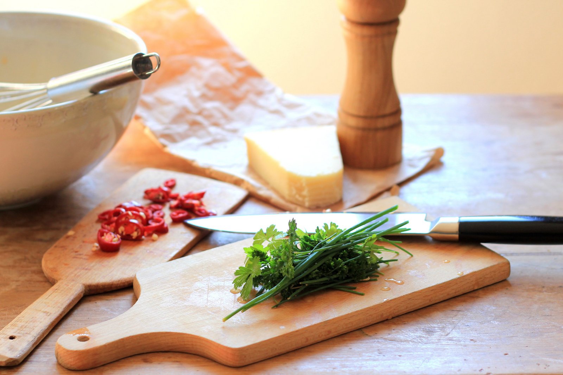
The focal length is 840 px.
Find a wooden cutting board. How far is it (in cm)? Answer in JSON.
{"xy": [268, 330], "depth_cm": 61.6}
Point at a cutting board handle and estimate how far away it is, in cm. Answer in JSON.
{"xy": [118, 340], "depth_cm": 60.6}
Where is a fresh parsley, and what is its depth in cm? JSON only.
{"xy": [314, 259], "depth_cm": 64.5}
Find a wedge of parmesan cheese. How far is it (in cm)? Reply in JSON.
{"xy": [299, 162], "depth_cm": 82.1}
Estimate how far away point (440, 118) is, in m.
1.016
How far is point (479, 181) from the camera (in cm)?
85.7
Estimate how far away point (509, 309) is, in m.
0.663
